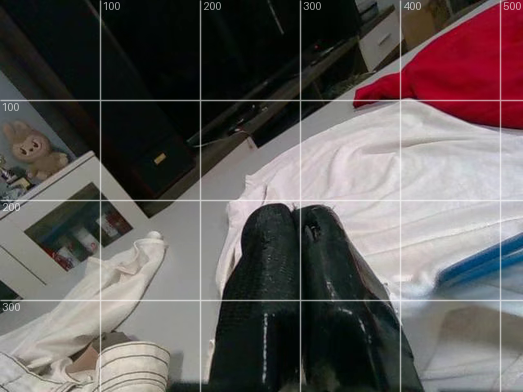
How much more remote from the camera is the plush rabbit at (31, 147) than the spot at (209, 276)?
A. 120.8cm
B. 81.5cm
B. 81.5cm
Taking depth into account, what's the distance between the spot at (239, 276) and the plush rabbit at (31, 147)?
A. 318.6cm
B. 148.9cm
B. 148.9cm
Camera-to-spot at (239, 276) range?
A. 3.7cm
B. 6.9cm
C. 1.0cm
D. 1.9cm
B. 6.9cm
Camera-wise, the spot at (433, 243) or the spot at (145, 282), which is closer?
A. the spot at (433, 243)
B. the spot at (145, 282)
A. the spot at (433, 243)
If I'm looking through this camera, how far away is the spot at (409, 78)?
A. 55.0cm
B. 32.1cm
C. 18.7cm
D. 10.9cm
A. 55.0cm
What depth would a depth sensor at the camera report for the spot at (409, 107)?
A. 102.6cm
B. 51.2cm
B. 51.2cm
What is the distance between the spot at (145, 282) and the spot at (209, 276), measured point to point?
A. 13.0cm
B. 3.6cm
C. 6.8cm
A. 13.0cm
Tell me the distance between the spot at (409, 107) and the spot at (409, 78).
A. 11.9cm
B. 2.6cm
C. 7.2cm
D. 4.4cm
C. 7.2cm
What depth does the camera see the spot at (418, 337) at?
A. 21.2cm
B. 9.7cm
A. 21.2cm
